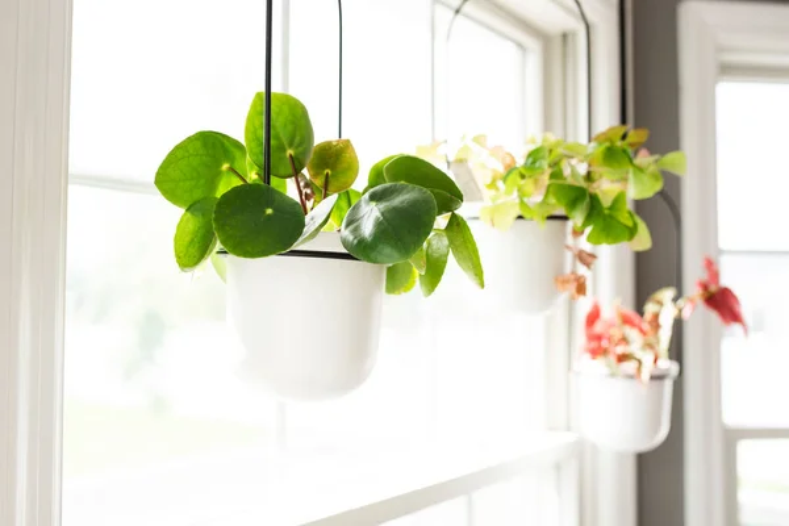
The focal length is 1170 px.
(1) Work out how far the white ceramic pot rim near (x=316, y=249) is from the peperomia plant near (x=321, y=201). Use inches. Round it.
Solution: about 2 inches
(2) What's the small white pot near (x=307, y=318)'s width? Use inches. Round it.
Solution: about 6 inches
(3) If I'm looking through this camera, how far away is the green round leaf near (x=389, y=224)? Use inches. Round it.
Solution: about 41 inches
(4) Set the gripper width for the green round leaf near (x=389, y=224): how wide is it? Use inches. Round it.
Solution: about 3 inches
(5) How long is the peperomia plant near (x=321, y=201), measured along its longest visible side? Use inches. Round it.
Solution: about 12 inches
